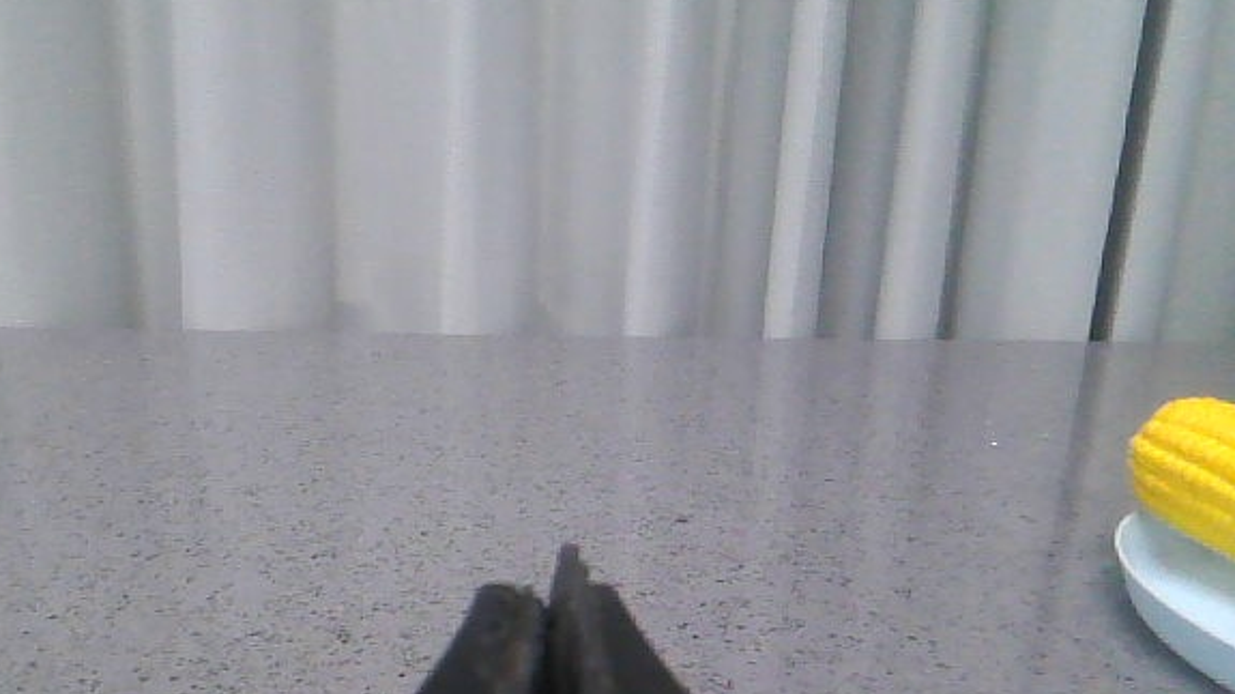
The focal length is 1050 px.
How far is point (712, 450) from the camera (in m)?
0.53
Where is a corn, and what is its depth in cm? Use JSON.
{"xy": [1182, 454], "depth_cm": 37.7}
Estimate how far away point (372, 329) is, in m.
0.77
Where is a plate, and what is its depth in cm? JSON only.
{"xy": [1182, 585], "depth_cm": 37.9}
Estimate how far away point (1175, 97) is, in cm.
74.6
